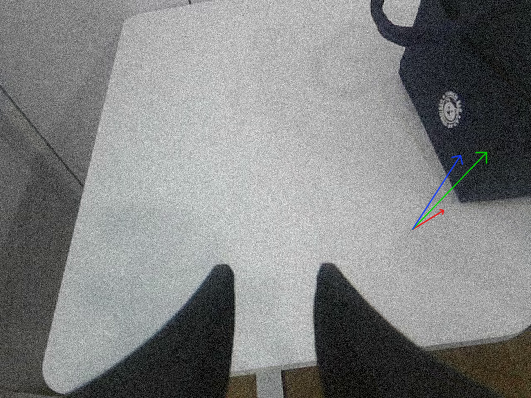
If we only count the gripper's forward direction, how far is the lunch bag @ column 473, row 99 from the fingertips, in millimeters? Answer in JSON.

{"answer_mm": 254}

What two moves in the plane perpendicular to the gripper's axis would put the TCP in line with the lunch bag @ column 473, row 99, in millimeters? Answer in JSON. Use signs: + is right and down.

{"right_mm": 172, "down_mm": -18}

